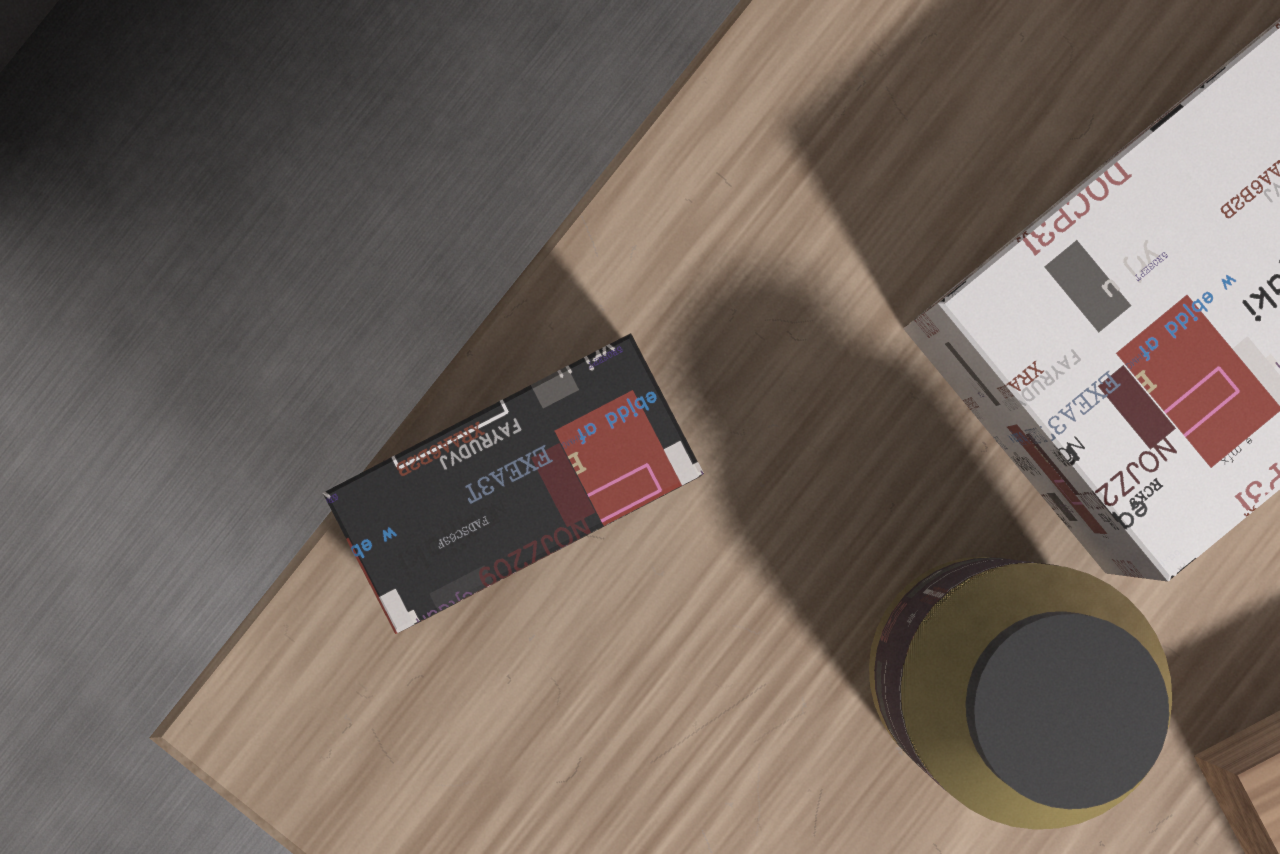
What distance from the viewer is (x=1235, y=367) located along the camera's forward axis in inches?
20.43

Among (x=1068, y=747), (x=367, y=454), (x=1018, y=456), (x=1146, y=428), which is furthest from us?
(x=367, y=454)

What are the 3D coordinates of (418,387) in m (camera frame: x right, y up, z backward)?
(-0.102, 0.018, -1.394)

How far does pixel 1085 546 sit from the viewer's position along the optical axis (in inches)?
23.08

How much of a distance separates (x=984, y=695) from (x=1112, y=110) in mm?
169

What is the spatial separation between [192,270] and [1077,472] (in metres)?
0.924

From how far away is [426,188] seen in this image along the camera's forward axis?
4.582 feet

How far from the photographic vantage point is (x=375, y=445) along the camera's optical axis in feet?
4.571

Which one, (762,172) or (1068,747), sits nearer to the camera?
(1068,747)

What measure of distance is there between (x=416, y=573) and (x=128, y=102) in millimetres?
905

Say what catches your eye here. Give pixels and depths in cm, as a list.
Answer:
- box (513, 483): 53.2 cm

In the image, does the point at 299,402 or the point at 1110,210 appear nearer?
the point at 1110,210

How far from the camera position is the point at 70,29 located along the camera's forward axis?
55.08 inches

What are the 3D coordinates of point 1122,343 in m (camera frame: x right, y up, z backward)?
(0.083, 0.014, -0.519)

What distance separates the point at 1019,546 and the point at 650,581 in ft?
0.237

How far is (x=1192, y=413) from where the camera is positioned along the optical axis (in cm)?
51.9

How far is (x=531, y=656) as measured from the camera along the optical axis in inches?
23.23

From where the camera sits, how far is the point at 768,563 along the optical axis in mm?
590
